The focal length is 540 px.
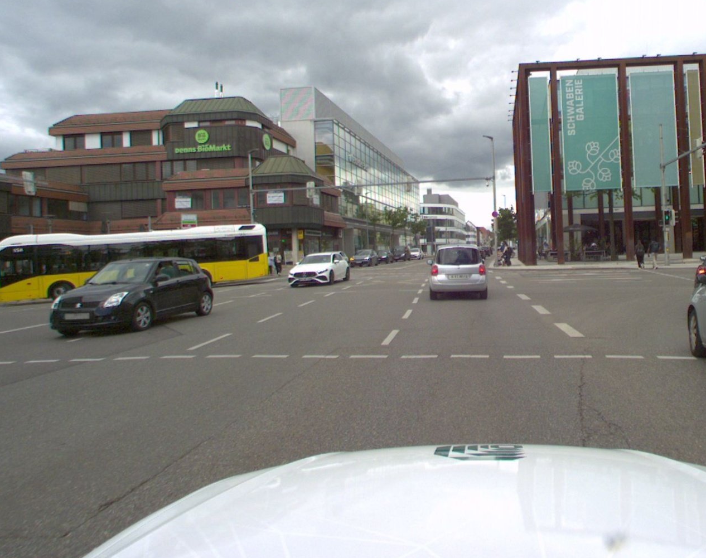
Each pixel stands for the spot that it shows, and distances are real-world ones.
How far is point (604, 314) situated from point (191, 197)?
4268cm

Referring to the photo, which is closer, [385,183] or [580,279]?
[580,279]

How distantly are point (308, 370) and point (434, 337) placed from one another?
263cm

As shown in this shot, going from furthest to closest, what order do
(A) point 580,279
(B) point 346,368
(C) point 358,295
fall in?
(A) point 580,279, (C) point 358,295, (B) point 346,368

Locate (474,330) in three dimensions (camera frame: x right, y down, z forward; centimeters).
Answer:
(214, 90, 927)

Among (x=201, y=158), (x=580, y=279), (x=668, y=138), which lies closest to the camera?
(x=580, y=279)

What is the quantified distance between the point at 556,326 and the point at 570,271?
1895 centimetres

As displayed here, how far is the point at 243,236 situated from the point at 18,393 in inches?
977

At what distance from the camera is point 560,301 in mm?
13284

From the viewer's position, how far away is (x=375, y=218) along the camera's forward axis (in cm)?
6667

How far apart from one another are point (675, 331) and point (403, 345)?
463 cm

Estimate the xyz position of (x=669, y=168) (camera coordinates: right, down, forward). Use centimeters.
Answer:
(1972, -678, 3016)

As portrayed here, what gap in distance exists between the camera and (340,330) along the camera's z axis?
10064 mm

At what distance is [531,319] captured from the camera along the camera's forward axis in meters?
10.2

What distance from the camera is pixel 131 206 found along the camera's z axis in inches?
2192

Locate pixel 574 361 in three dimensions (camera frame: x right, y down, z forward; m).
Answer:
(2.79, 1.05, 6.47)

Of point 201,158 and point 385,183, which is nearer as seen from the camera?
point 385,183

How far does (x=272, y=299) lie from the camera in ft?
58.0

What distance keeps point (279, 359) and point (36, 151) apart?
60.0m

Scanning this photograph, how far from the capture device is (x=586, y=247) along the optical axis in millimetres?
44706

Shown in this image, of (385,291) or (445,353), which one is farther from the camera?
(385,291)

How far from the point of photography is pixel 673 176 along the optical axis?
3009 cm

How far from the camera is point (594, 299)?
13.4m
